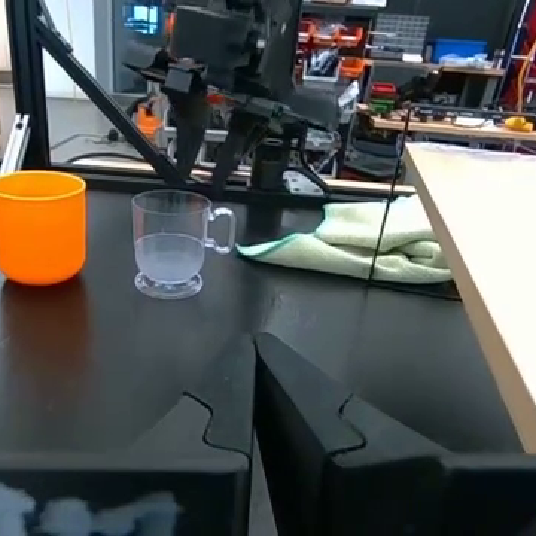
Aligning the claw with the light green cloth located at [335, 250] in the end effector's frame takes 130 millimetres right and 108 millimetres down.
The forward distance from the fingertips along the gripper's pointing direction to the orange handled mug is 310 millimetres.
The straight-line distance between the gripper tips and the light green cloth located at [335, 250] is 435 millimetres.
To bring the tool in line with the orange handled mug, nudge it left.
